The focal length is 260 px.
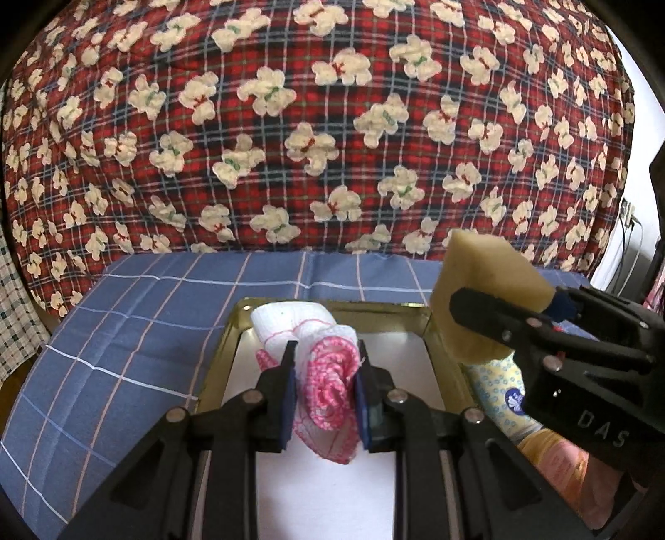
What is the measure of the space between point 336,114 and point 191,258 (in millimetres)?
325

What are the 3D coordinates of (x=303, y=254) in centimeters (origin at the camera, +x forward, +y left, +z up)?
(41.2, 3.6, 4.8)

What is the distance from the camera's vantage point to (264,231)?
1.282ft

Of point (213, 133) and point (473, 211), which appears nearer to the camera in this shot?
point (213, 133)

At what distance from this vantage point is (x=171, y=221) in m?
0.371

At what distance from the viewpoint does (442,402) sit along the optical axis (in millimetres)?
193

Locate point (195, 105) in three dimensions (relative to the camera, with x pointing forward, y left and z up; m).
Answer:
(0.248, 0.175, 0.242)

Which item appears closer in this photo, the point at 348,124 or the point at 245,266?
the point at 348,124

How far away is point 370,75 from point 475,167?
0.222 m

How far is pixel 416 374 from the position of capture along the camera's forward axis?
0.221 metres

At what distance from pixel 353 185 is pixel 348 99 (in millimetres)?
127

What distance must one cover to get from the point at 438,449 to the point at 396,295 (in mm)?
299

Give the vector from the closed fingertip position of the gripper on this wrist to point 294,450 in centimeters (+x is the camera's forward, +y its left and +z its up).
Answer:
(3.0, 2.3, -9.0)

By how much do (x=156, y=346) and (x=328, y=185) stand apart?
307 millimetres

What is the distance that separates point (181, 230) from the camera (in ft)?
1.268

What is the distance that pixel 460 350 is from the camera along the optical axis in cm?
11.9

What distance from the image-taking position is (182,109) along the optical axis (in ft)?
0.814

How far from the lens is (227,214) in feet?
1.198

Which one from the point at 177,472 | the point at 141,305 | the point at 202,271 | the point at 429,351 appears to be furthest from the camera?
the point at 202,271

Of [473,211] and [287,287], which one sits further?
[473,211]

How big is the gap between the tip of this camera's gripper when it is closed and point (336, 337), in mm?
36

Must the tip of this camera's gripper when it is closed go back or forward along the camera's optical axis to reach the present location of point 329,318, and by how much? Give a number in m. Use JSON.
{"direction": "forward", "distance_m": 0.023}

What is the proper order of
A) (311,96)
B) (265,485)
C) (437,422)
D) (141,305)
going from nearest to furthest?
(437,422)
(265,485)
(311,96)
(141,305)

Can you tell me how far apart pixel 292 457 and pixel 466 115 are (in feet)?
1.531

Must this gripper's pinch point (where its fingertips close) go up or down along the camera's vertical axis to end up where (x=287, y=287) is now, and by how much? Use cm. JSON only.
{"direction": "up", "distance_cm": 3.0}

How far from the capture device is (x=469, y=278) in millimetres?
112

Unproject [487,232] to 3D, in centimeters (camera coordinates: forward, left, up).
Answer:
(41.6, -31.7, 10.1)
